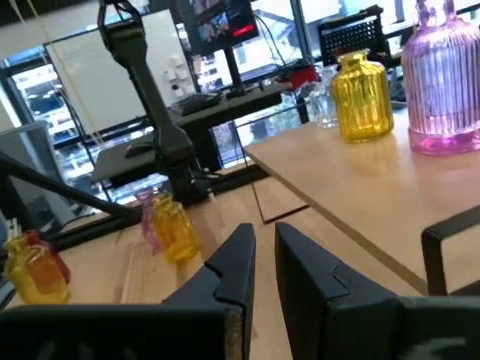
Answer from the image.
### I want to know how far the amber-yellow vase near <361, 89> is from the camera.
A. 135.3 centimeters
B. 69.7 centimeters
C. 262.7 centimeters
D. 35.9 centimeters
D. 35.9 centimeters

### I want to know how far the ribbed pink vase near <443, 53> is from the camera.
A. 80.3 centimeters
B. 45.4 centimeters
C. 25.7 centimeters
C. 25.7 centimeters

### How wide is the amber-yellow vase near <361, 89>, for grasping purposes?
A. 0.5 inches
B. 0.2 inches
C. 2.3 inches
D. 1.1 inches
C. 2.3 inches

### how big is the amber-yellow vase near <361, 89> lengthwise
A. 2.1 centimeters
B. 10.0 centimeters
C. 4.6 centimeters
B. 10.0 centimeters

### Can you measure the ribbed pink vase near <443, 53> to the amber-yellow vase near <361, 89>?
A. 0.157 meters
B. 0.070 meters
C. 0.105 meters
C. 0.105 meters

